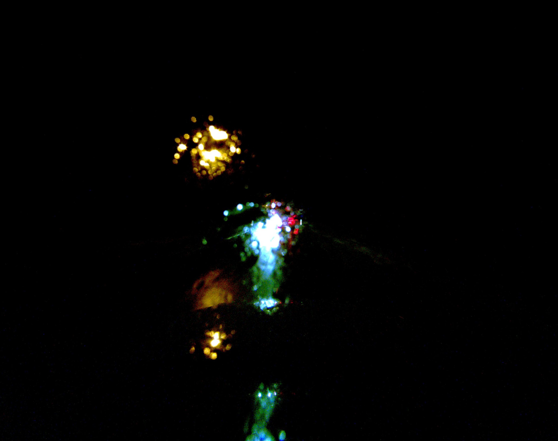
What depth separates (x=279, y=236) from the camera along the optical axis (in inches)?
998

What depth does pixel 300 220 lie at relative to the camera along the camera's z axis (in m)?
40.5

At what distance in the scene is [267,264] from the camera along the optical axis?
699cm

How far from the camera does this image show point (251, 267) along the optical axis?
6.82 meters

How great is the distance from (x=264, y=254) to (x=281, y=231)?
1632 centimetres

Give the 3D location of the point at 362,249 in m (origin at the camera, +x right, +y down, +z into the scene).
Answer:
(3.59, 1.34, 9.39)

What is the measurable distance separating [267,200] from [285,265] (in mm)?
65435

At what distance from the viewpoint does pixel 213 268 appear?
21.7 ft

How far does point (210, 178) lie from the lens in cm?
5258

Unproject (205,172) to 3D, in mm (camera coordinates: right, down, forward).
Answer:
(-5798, -3412, 15550)

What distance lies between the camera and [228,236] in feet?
58.8

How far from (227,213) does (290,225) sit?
31.6 m

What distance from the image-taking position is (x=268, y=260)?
7.64 meters

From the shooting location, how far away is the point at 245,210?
40205 millimetres

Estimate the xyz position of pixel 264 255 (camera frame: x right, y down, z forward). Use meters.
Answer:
(-0.79, 1.52, 8.78)
